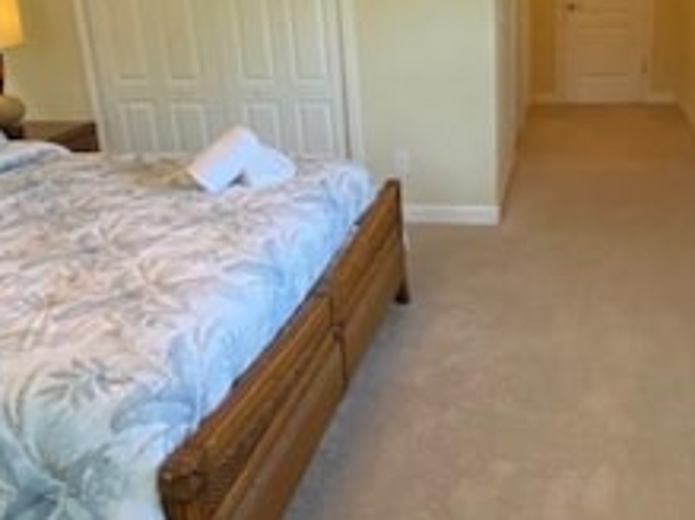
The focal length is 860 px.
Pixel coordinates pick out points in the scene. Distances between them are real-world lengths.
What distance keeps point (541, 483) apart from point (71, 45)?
375 centimetres

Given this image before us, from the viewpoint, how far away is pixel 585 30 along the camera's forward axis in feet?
24.6

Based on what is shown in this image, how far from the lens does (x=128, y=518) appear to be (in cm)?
172

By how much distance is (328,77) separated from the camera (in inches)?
184

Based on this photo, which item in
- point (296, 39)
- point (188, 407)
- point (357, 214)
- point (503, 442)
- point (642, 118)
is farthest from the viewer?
point (642, 118)

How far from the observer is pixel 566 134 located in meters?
6.54

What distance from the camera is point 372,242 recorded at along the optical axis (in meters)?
3.17

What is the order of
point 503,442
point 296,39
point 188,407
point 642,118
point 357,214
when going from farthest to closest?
point 642,118 → point 296,39 → point 357,214 → point 503,442 → point 188,407

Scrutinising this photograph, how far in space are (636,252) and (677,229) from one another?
0.43m

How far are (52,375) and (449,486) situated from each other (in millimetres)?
1181

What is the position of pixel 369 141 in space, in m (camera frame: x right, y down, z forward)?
(0.15, -0.66, 4.73)

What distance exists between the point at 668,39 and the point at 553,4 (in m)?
1.07

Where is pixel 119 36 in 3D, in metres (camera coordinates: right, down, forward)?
(-1.23, -1.25, 4.89)

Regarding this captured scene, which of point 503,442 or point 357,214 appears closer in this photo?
point 503,442

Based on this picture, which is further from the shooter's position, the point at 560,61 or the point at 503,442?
the point at 560,61

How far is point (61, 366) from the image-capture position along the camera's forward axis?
6.05 ft

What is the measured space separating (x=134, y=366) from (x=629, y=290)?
2493mm

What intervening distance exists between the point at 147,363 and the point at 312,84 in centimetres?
311

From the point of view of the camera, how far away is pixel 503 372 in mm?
3078

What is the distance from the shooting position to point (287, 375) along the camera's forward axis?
2.25 m

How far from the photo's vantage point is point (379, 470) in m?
2.59

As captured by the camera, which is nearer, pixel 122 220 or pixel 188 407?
pixel 188 407

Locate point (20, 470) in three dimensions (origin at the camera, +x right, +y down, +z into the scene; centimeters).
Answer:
(-62, 41, 180)
